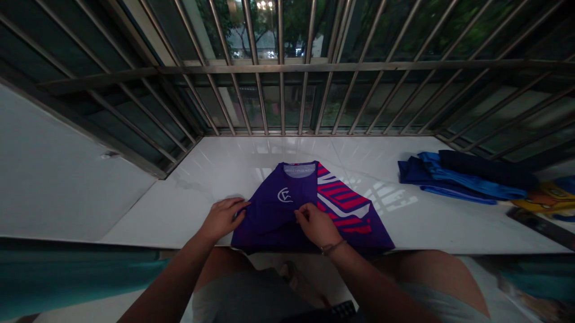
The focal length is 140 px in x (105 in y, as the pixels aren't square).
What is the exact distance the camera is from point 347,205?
0.486 meters

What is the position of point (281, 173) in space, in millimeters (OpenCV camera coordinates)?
(-8, 93, 612)

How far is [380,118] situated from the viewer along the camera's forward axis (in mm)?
752

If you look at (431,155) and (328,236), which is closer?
(328,236)

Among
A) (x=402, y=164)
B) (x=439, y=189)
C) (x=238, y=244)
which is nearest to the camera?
(x=238, y=244)

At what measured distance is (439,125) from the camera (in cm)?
83.4

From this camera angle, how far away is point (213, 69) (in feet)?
1.812

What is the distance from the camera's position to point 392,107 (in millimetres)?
689

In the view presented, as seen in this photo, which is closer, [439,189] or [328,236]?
[328,236]

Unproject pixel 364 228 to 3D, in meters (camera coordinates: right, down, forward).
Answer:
(0.249, 0.291, 0.430)

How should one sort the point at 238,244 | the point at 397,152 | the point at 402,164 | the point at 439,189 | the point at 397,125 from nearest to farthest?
the point at 238,244 → the point at 439,189 → the point at 402,164 → the point at 397,125 → the point at 397,152

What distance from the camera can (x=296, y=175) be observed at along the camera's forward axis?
23.73 inches

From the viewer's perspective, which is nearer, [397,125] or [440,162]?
[440,162]

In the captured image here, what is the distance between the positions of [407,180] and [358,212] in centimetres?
29.1

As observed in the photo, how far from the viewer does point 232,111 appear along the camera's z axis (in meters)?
2.079

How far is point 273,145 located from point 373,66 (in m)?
0.696

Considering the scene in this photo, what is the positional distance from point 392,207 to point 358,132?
1255 millimetres

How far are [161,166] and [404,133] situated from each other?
4.353ft

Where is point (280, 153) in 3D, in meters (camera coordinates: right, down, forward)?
(-0.021, -0.039, 1.027)

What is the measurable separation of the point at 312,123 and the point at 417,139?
0.674 m

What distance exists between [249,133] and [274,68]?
44.5cm

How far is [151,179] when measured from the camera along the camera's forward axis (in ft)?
1.870

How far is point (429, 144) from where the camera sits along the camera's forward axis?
83.8 cm
